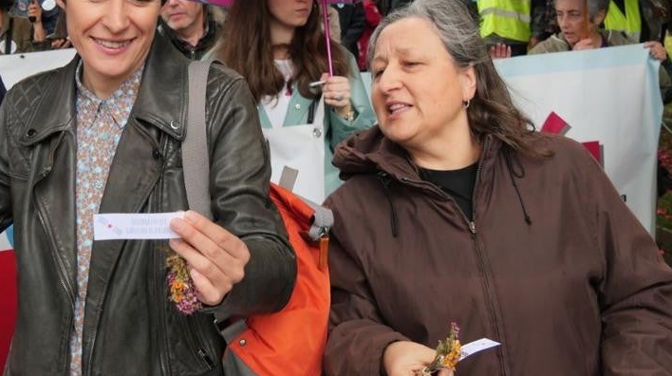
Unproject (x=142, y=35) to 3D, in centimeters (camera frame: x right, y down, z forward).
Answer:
(-44, -35, 240)

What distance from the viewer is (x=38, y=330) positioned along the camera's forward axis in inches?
93.1

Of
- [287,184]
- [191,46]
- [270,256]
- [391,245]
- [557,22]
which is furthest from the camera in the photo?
[557,22]

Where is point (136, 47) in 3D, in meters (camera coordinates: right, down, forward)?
(-0.46, -0.32, 2.39)

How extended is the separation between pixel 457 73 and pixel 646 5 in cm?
700

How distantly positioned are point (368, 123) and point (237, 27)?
28.7 inches

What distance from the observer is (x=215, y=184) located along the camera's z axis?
7.73 feet

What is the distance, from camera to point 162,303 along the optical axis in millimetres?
2367

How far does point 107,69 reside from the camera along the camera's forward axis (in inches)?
92.8

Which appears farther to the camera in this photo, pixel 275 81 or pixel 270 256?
pixel 275 81

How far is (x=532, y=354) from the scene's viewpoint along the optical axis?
268cm

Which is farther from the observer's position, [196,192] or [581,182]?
[581,182]

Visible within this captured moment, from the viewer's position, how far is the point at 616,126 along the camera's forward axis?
6092mm

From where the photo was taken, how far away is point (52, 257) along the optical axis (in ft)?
7.74

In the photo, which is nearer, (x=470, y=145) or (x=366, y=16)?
(x=470, y=145)

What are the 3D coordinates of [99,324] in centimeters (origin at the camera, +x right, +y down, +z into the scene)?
(-52, 30, 233)

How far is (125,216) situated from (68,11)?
76 centimetres

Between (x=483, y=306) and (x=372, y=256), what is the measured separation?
31 cm

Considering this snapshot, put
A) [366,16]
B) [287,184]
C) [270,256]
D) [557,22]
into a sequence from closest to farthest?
[270,256] < [287,184] < [557,22] < [366,16]

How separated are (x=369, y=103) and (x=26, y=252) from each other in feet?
8.81

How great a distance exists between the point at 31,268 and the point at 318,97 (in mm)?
2551

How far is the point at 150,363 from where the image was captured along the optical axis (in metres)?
2.37
